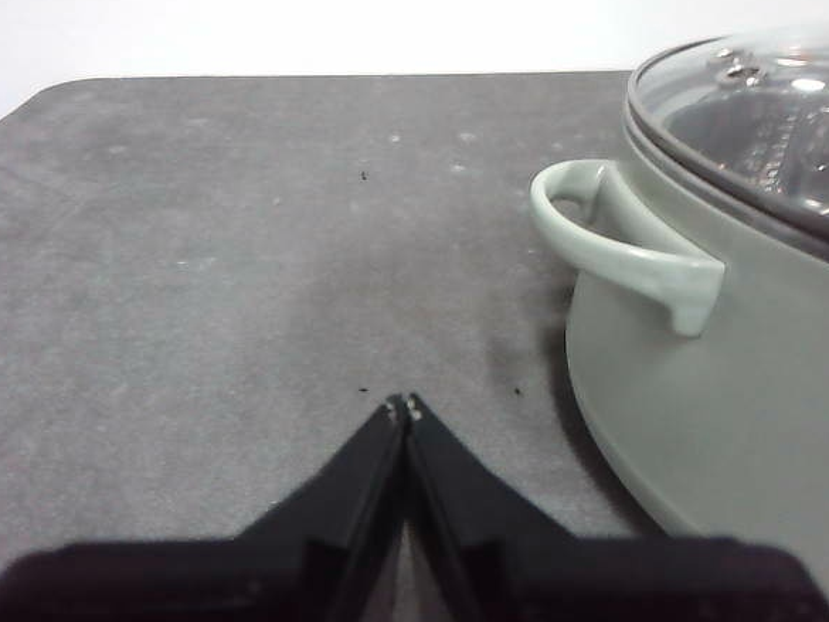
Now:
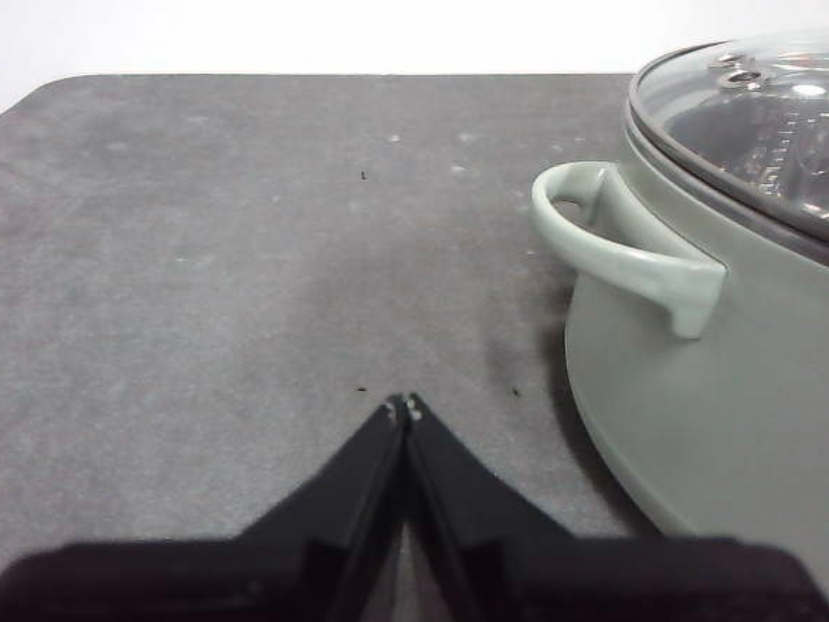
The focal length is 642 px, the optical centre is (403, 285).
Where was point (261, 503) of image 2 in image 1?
[263, 504]
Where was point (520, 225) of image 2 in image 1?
[521, 225]
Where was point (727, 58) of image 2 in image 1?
[726, 54]
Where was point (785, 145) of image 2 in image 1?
[785, 141]
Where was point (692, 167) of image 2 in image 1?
[691, 165]
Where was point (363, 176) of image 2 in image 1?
[363, 176]
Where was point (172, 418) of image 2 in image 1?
[174, 420]
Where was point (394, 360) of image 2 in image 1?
[396, 360]
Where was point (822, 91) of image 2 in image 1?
[822, 85]
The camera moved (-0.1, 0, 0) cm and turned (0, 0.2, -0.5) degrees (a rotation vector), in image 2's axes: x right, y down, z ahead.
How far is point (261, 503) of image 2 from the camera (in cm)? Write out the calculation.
Same point in image 1: (263, 504)
Lens distortion: small
Without the rotation = (263, 504) rotated by (0, -0.2, 0.5) degrees = (259, 503)
Disparity in x = 259 − 261 = -2 px, too small to triangulate
Depth by eye ≈ 25.6 cm
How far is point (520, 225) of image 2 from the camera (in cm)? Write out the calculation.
Same point in image 1: (521, 225)
Lens distortion: small
Without the rotation = (521, 225) rotated by (0, -0.2, 0.5) degrees = (519, 226)
Disparity in x = 519 − 520 = -1 px, too small to triangulate
Depth by eye ≈ 44.4 cm
